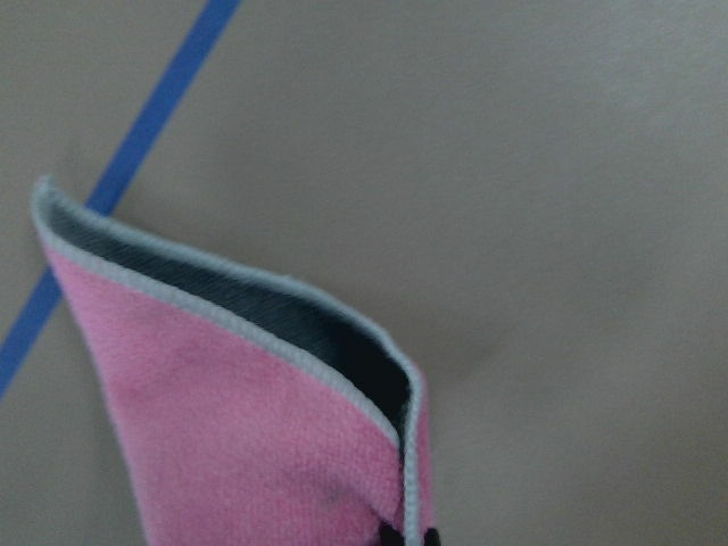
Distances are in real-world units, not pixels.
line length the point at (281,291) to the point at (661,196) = 6 inches
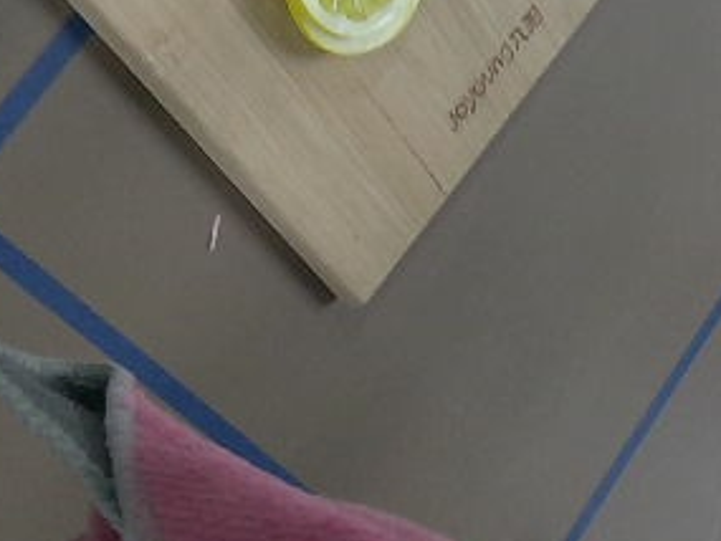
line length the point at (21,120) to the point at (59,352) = 3 inches
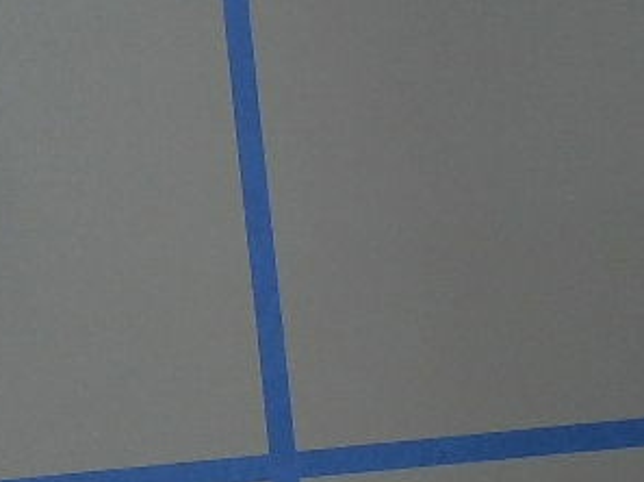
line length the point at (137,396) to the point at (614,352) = 7 inches
